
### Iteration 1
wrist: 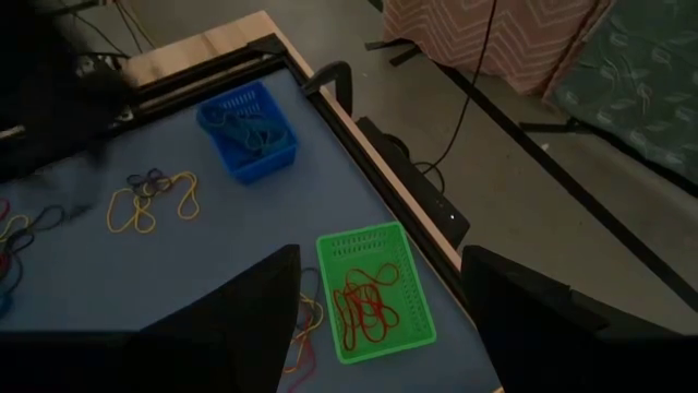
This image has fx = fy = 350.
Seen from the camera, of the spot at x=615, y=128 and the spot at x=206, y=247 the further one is the spot at x=615, y=128.
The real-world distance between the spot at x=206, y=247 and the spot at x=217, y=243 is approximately 0.6 inches.

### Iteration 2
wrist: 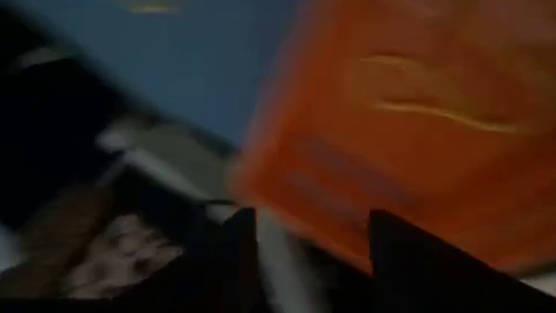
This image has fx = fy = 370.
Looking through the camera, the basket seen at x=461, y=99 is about 6.4 inches away.
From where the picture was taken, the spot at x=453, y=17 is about 5.5 inches away.

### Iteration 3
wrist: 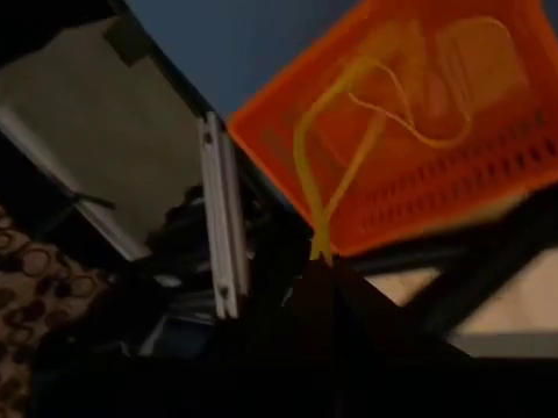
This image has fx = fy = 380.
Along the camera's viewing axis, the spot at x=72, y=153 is 64.9 inches out.

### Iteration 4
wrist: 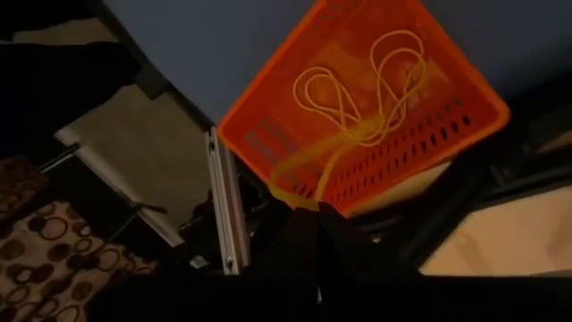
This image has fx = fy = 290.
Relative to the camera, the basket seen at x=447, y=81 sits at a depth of 7.8 inches.
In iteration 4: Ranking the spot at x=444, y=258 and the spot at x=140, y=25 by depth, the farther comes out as the spot at x=444, y=258.
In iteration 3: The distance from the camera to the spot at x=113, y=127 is 57.8 inches.
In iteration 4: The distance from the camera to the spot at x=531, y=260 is 10.5 inches.
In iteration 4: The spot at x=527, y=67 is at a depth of 7.2 inches.
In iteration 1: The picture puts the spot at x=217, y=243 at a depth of 20.0 inches.
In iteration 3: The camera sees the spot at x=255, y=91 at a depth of 10.3 inches.
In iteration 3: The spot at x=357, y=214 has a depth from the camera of 10.4 inches.
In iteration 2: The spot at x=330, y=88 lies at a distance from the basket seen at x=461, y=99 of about 2.3 inches.
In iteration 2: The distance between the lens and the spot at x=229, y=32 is 7.3 inches.
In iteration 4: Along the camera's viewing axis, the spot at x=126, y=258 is 66.9 inches out.
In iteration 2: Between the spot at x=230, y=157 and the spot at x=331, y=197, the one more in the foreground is the spot at x=331, y=197.
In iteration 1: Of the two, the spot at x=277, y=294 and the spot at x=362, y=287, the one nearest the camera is the spot at x=277, y=294.
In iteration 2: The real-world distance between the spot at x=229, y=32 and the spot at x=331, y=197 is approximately 4.0 inches.
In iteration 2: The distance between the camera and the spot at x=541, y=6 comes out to 5.0 inches.
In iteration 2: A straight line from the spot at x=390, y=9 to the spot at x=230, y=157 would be 6.0 inches long.
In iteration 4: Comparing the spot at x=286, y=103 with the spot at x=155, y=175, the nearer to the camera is the spot at x=286, y=103.
